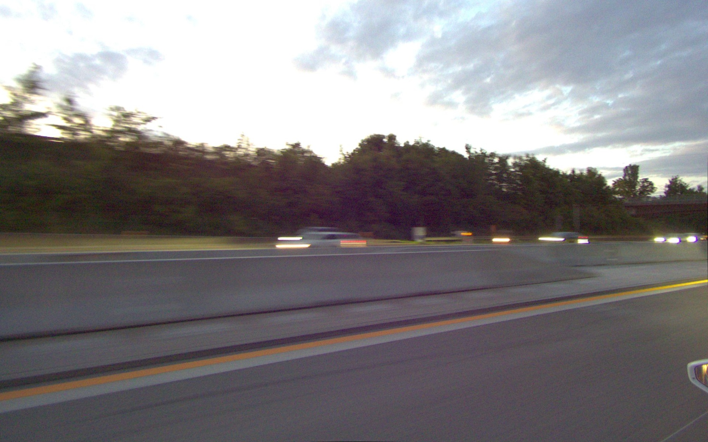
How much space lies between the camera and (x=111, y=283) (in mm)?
4720

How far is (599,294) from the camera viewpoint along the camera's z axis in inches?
316

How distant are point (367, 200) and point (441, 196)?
10.2m

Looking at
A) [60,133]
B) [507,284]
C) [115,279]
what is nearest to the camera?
[115,279]

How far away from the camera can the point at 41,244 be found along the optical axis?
24438 mm

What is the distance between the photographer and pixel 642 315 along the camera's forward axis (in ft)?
20.3

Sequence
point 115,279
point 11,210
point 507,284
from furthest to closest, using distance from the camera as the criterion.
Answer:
point 11,210 → point 507,284 → point 115,279

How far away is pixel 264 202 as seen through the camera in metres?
36.1

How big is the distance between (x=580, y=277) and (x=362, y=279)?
273 inches

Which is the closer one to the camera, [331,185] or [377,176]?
[331,185]

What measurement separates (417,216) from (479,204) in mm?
11144

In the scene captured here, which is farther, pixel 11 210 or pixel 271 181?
pixel 271 181

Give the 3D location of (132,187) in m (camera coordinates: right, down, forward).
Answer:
(-20.01, -3.09, 32.39)

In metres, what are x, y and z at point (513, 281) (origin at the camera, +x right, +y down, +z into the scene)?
(3.70, 1.31, 8.55)

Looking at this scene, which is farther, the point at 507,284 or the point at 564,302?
the point at 507,284

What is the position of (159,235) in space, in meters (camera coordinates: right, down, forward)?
(-15.62, 0.87, 28.68)

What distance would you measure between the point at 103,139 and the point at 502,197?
53067mm

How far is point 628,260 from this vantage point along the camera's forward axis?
593 inches

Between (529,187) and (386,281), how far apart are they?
55074 millimetres

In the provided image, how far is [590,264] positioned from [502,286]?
8.25m

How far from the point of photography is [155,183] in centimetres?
3095

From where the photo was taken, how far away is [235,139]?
4493 cm

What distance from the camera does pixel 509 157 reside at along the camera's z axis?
61.4m
